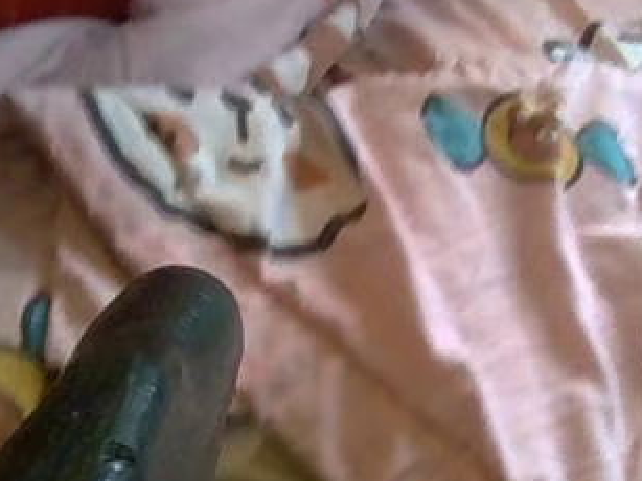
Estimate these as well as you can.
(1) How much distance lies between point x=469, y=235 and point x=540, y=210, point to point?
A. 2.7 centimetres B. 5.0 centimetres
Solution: B
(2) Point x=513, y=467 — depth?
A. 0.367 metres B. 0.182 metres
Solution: A
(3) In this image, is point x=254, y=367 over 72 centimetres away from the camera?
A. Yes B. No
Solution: B
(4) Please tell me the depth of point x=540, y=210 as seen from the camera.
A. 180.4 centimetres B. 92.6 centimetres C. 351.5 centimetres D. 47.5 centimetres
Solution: D
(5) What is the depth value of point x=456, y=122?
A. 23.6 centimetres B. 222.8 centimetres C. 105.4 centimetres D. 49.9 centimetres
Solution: D
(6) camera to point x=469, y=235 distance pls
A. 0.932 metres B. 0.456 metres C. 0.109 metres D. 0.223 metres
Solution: B
